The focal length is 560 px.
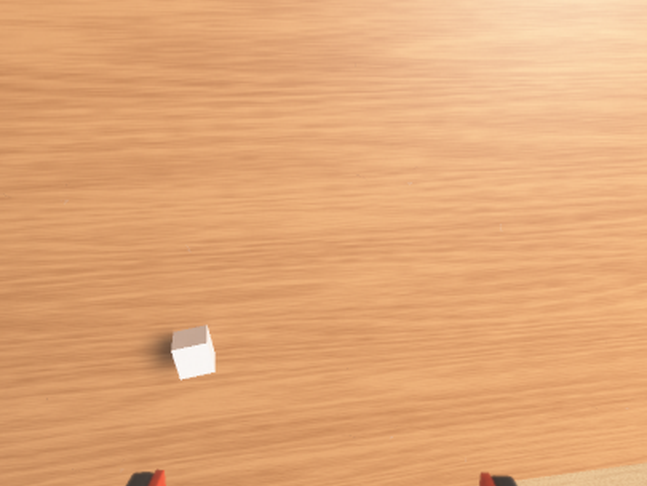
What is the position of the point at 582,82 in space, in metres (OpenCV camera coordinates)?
(0.171, -0.105, 0.383)

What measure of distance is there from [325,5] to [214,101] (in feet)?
0.278

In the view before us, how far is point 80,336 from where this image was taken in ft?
1.265

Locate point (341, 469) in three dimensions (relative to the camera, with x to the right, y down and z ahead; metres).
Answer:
(0.015, 0.196, 0.476)

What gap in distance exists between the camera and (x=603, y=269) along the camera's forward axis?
1.460ft

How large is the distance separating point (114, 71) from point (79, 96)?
0.025 meters

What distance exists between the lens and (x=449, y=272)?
420mm

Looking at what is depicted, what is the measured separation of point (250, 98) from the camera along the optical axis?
34.8cm

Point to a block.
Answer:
[194, 352]

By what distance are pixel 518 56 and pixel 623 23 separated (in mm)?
72

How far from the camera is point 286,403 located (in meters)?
0.439

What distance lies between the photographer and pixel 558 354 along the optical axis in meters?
0.470

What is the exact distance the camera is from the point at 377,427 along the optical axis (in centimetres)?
46.6

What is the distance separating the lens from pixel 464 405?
0.473m
